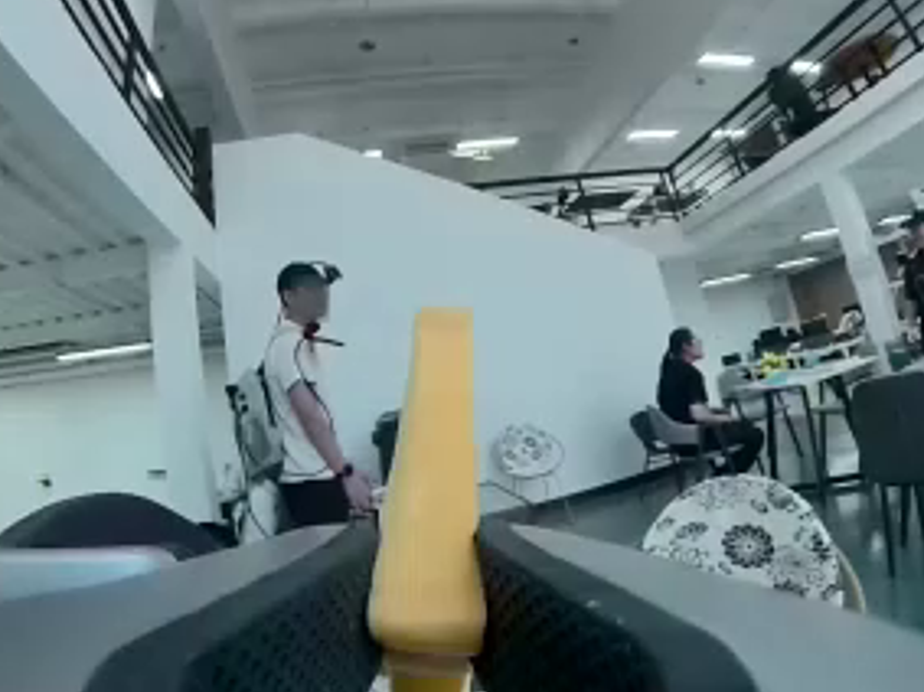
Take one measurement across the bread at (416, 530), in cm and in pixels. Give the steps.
Physical size ~ 2.1 cm
Edge pixels: (380, 530), (475, 530)
Size in pixels = 475 - 380 = 95 px
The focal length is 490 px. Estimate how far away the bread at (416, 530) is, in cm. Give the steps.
Depth = focal length * physical size / size in pixels = 490 * 2.1 / 95 = 10.8 cm
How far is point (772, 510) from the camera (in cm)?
73.7
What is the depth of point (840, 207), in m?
3.731
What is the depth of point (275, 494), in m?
2.030
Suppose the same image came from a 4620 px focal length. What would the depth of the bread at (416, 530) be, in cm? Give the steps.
Depth = focal length * physical size / size in pixels = 4620 * 2.1 / 95 = 102.1 cm
